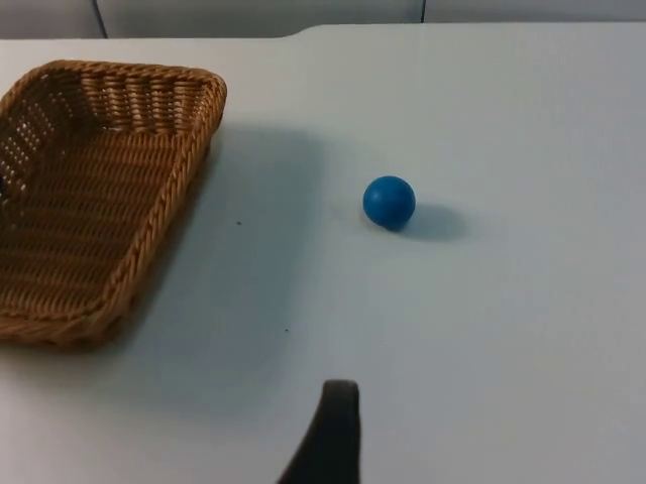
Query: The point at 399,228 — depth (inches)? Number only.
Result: 20.8
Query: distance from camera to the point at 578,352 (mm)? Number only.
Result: 443
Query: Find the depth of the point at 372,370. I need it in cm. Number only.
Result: 43.8
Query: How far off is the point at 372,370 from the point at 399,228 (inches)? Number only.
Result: 5.6
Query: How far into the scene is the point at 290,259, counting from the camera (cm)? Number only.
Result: 50.9
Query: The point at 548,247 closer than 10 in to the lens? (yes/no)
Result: no
